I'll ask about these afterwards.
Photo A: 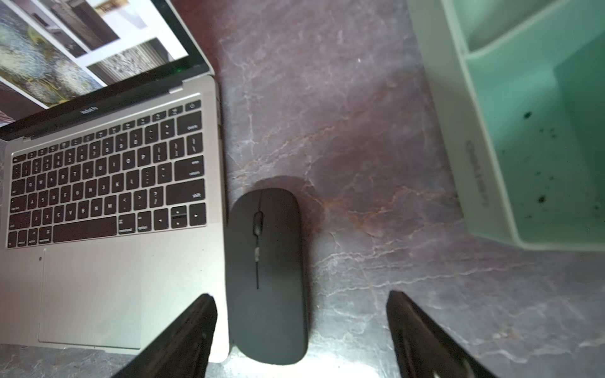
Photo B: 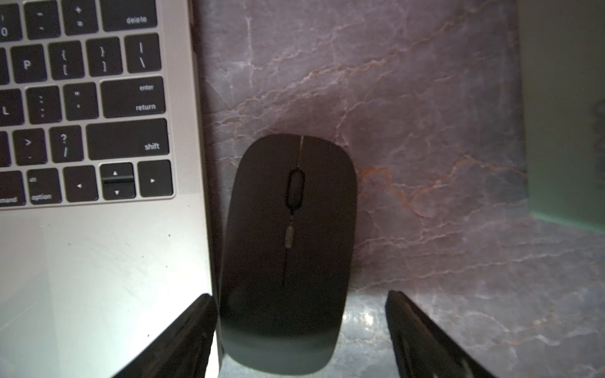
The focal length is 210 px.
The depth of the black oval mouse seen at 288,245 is 92 mm.
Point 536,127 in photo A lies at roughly 114 mm from the camera.
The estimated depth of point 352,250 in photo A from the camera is 143 mm.
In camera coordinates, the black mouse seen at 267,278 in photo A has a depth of 150 mm.
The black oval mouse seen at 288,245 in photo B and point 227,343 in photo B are 48 mm apart.
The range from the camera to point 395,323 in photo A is 91 mm.
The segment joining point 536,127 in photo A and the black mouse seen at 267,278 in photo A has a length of 179 mm.
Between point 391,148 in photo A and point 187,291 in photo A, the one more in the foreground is point 391,148 in photo A.
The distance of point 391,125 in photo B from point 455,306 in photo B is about 95 mm.
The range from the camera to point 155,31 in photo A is 162 mm.
